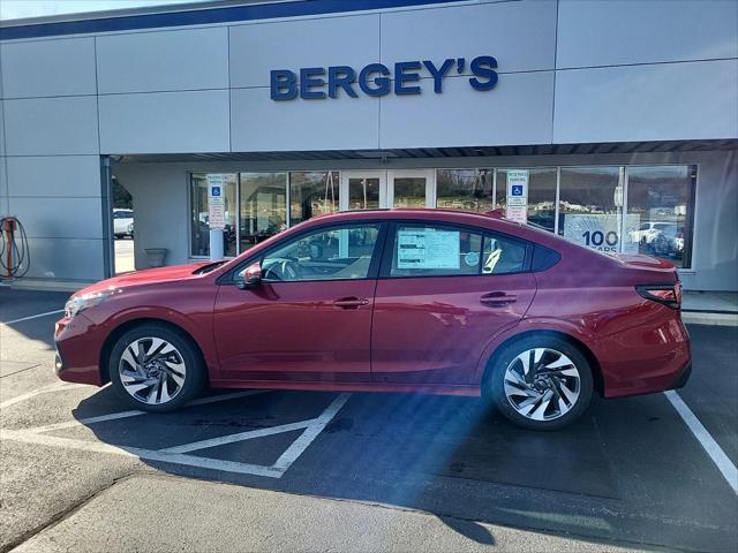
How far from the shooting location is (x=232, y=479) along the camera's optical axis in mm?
3602

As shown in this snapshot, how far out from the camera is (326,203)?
12961 mm

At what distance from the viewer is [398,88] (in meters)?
10.1

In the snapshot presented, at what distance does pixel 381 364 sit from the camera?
14.2ft

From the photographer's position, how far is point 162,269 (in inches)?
213

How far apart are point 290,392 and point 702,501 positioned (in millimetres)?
3289

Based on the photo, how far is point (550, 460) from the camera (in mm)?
3896

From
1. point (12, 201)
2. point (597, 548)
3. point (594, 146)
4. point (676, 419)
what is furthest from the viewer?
point (12, 201)

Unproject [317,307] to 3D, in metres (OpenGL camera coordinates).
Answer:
(-0.38, -0.23, -4.36)

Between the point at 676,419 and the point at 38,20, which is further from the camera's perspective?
the point at 38,20

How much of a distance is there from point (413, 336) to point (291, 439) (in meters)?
1.16

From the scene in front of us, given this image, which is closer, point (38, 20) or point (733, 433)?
point (733, 433)

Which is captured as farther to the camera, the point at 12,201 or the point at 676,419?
the point at 12,201

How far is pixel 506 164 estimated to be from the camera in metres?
11.8

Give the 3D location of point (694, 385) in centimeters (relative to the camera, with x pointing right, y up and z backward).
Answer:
(312, -104, -556)

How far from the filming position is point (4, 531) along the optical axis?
3.04 metres

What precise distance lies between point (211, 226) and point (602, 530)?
9225mm

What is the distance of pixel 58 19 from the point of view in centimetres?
1194

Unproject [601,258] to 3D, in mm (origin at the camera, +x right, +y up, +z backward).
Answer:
(1722, 132, -4309)

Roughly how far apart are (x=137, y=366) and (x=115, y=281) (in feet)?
2.49

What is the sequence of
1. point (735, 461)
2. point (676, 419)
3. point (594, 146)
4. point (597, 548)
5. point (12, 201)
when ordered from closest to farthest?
point (597, 548)
point (735, 461)
point (676, 419)
point (594, 146)
point (12, 201)

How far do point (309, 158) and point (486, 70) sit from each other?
428 centimetres

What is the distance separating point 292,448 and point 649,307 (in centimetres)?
273
